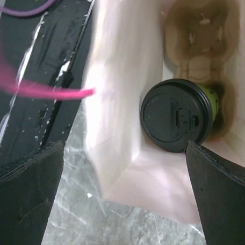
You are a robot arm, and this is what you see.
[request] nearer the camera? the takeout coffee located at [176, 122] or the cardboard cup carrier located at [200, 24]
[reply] The takeout coffee is closer to the camera.
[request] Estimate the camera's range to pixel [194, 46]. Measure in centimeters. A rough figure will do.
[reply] 32 cm, roughly.
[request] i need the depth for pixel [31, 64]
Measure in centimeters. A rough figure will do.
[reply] Depth: 35 cm.
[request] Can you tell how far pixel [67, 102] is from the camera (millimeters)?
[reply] That's 370 mm.
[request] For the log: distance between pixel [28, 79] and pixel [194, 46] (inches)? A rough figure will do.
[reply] They're about 11 in apart.
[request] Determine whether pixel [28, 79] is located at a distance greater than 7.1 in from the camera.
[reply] yes
